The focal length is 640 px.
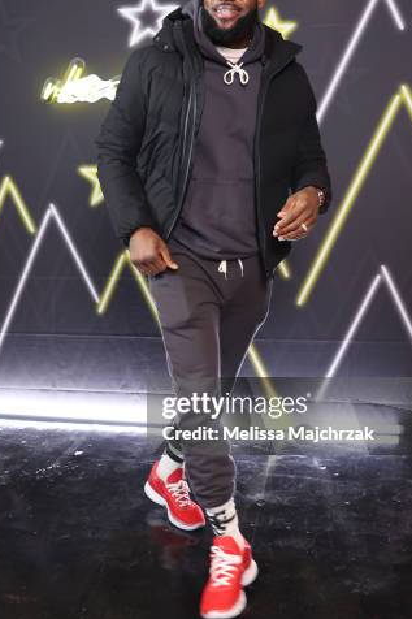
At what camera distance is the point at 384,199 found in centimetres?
275

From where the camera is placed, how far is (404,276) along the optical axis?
110 inches

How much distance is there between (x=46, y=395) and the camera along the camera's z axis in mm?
3092

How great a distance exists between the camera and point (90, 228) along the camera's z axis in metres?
2.93

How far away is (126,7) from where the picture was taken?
8.99 feet

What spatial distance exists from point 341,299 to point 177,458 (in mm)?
1099

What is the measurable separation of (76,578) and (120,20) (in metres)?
2.21

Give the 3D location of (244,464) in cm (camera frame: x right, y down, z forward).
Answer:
(15, 61, 257)

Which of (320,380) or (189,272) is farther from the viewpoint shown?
(320,380)

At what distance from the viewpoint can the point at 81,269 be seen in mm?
2973

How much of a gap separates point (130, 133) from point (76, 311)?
1465 mm

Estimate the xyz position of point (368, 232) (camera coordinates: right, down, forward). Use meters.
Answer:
(0.70, -0.34, 2.78)

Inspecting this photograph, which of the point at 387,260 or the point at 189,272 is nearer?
the point at 189,272

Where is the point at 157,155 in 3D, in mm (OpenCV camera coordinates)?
(-129, -413, 1713)

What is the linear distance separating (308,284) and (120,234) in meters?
1.37

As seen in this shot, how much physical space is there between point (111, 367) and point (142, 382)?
0.54 feet

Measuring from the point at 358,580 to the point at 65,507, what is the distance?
0.99 metres

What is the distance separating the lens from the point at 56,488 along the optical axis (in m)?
2.37

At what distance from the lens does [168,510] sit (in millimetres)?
2150

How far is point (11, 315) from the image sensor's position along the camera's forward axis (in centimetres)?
308
